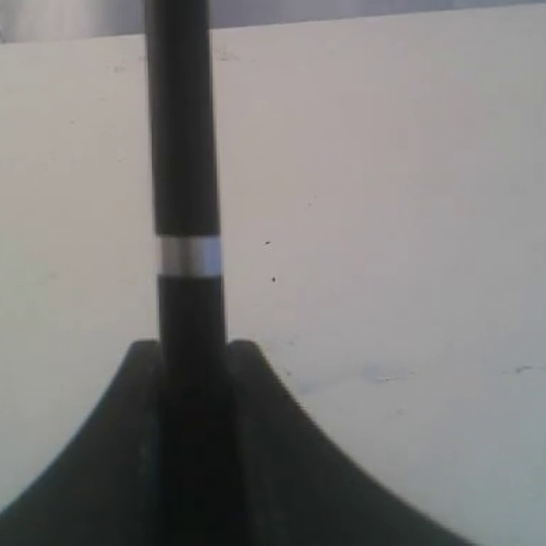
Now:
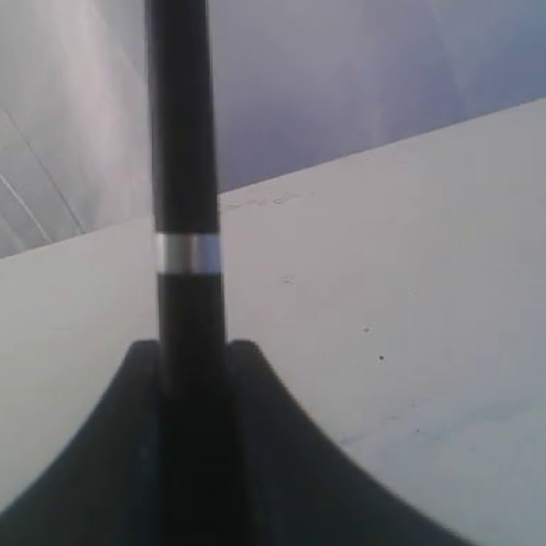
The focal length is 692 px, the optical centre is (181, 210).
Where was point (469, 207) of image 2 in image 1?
[420, 120]
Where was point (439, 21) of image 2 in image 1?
out of view
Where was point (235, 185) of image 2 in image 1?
hidden
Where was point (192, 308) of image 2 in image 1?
moved
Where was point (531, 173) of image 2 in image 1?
[500, 95]
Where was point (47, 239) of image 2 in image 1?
out of view
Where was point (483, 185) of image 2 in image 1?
[444, 96]
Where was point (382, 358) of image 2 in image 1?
[276, 280]
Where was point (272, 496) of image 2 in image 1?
on the gripper
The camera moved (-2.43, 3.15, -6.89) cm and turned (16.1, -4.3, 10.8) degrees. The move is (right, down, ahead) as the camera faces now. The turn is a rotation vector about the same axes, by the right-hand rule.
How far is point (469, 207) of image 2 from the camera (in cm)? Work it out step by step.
Match in image 1: (420, 120)
Lens distortion: small
With the camera's turn undone = (420, 120) rotated by (-16.1, 4.3, -10.8) degrees = (475, 265)
Disparity in y = 265 - 207 = 58 px
Pixels from centre = 265 - 210 = 55 px
Depth = (focal length * move down - pixels from centre * move ahead) / disparity = (692 * 3.15 - 55 * (-6.89)) / 58 = (2179.8 - (-378.95)) / 58 = 2558.75 / 58 = 44.1 cm
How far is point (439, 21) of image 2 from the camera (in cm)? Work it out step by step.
Match in image 1: out of view, so can't triangulate
Depth by eye ≈ 54.8 cm
